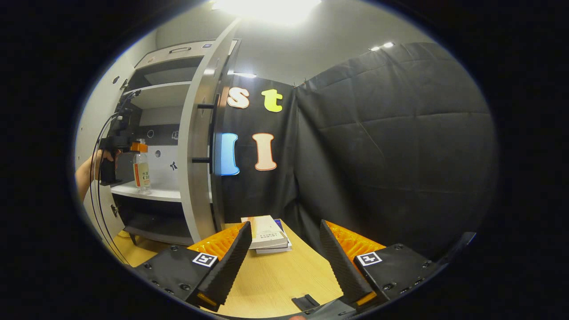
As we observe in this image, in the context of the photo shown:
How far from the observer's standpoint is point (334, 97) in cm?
88.0

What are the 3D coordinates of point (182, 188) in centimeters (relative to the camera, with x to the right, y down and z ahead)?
(-14.7, 4.1, 16.2)

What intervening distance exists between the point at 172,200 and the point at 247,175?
669 mm

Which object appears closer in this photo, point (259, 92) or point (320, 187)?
point (320, 187)

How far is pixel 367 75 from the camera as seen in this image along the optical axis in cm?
61.5

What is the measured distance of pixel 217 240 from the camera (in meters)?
0.098

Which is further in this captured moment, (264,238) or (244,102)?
(244,102)

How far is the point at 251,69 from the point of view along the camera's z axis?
1.200m

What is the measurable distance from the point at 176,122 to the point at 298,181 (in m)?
1.028

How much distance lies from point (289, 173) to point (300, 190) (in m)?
0.192

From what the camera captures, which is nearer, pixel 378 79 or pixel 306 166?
pixel 378 79

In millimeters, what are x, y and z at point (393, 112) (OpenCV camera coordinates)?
(567, -299, 533)

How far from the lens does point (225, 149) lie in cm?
85.9

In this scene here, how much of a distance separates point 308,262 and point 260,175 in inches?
30.25

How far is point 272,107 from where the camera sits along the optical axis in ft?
3.906

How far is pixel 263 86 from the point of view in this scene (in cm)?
115.7

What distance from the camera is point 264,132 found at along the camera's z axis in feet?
3.682

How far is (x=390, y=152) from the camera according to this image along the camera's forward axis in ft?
1.880

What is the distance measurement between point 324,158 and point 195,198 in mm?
899

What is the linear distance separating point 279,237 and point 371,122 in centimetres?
83.5

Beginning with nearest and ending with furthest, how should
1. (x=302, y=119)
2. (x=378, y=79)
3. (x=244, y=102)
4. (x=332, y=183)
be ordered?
(x=378, y=79) → (x=332, y=183) → (x=244, y=102) → (x=302, y=119)

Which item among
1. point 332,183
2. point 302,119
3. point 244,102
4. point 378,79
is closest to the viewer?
point 378,79

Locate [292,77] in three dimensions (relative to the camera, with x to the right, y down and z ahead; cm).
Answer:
(9.3, -115.4, 139.6)
